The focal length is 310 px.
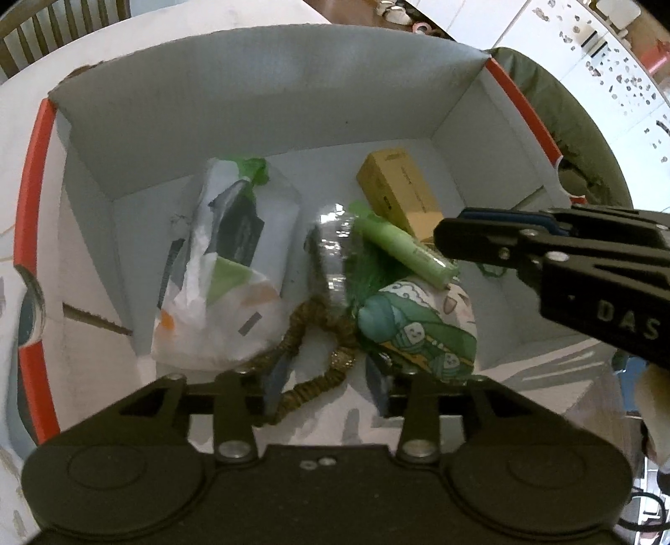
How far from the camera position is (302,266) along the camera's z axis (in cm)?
18.8

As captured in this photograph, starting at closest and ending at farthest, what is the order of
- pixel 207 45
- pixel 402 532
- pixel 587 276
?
pixel 402 532 → pixel 587 276 → pixel 207 45

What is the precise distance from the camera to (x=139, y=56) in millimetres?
94

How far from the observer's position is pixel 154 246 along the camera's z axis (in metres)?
0.174

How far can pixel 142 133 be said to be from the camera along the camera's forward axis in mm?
139

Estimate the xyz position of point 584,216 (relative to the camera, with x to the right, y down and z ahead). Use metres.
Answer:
(0.120, -0.032, 0.107)

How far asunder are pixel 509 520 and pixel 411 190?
18.6cm

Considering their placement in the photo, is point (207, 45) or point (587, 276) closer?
point (587, 276)

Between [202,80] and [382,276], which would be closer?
[202,80]

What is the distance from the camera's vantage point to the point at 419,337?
0.161 m

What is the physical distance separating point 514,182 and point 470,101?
0.240ft

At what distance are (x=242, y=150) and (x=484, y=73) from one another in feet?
0.605

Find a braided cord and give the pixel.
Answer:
(309, 385)

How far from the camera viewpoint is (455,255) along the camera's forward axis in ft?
0.409

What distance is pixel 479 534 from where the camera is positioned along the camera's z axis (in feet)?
0.113

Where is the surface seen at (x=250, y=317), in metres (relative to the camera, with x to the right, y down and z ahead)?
(-0.037, 0.015, 0.145)

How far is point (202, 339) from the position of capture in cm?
13.4

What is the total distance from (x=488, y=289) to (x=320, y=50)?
201 mm
